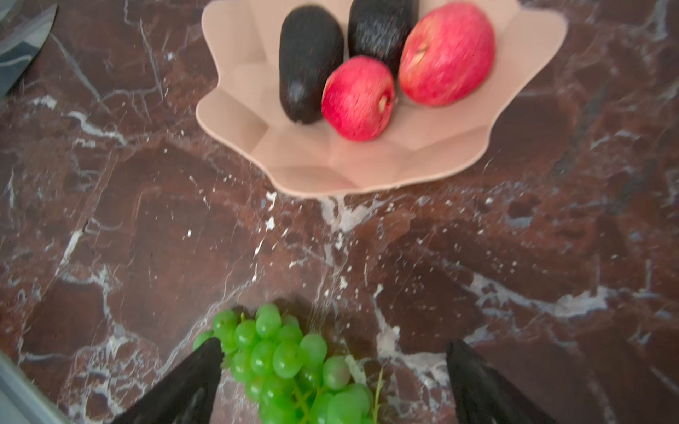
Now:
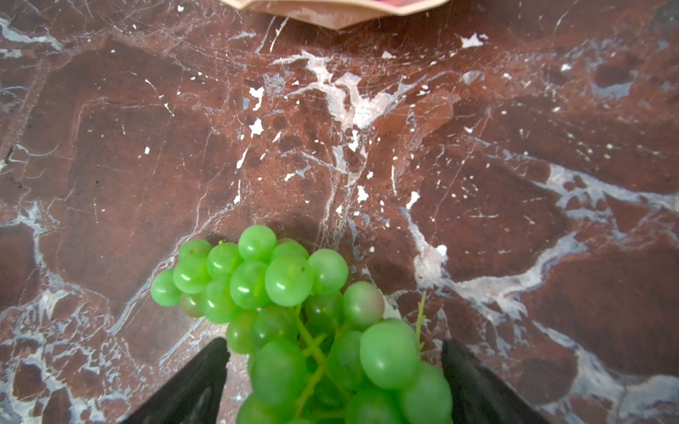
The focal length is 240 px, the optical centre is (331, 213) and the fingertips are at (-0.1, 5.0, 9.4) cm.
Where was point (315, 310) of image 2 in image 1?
[304, 374]
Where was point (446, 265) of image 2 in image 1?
[399, 342]
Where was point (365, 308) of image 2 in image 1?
[337, 378]
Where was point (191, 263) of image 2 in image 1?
[222, 333]
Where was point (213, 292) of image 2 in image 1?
[239, 361]
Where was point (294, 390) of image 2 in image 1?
out of view
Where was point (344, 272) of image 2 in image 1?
[324, 351]
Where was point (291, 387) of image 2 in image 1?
out of view
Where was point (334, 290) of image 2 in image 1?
[316, 364]
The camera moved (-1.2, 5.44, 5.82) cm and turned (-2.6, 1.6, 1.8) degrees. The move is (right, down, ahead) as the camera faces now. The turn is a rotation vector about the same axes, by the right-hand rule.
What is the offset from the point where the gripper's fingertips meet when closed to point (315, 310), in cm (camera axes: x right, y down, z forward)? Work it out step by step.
In image 1: (304, 374)
Lens distortion: small, but non-square pixels can throw off triangulation
Depth by eye ≈ 9.8 cm
Right of the camera ≈ -0.6 cm
Down from the camera ≈ 3.7 cm
Offset = (right, down, depth) - fingertips = (-0.6, 3.7, 9.8) - (-0.1, 5.0, 9.4) = (-0.5, -1.3, 0.4) cm
Would closing now pinch that exact spot? maybe
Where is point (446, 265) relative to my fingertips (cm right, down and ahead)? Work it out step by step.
In image 1: (399, 342)
Lens distortion: small, but non-square pixels can throw off triangulation
Depth by eye ≈ 12.5 cm
Right of the camera ≈ 6.1 cm
Down from the camera ≈ 2.6 cm
Offset = (right, down, depth) - fingertips = (6.1, 2.6, 12.5) - (-0.1, 5.0, 9.4) = (6.2, -2.4, 3.1) cm
Would closing now pinch that exact spot? no
